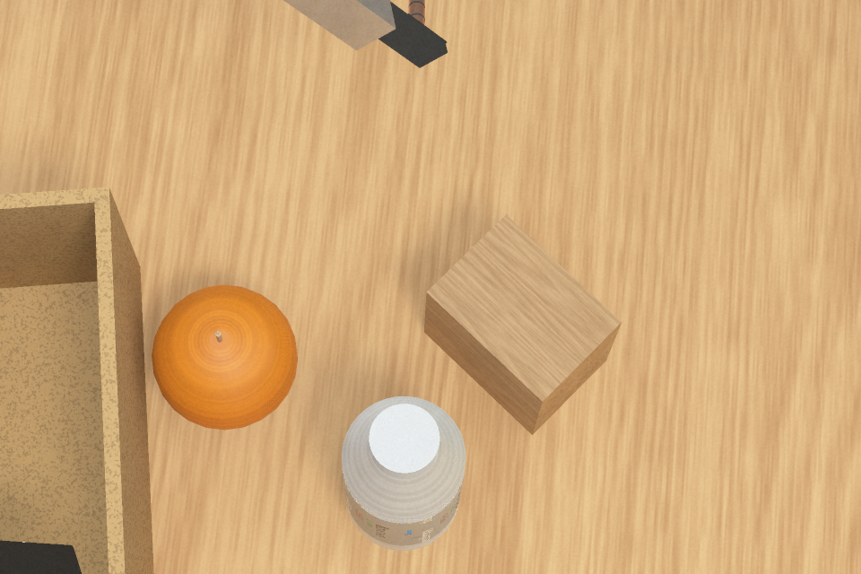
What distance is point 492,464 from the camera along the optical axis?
1.008 metres

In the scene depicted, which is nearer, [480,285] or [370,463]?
[370,463]

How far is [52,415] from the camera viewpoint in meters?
1.007

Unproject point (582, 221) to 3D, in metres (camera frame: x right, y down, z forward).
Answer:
(0.076, -0.033, 1.044)

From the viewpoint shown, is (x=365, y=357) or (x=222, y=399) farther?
(x=365, y=357)

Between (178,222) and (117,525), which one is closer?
(117,525)

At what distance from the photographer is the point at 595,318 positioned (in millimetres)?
956

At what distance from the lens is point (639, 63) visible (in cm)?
106.8

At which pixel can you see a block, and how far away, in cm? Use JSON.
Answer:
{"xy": [519, 324], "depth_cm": 95.5}

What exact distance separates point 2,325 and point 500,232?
25.1 centimetres

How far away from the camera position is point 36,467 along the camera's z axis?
1000 mm

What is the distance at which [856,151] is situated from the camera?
1.057 metres

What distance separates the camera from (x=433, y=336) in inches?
40.03

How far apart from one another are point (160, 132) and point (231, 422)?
0.168 m

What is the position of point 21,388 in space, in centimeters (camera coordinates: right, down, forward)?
(-19.8, 4.9, 101.1)

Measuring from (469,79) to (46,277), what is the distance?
0.235 m

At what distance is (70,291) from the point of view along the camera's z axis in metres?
1.025

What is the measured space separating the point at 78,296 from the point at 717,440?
32.0 cm
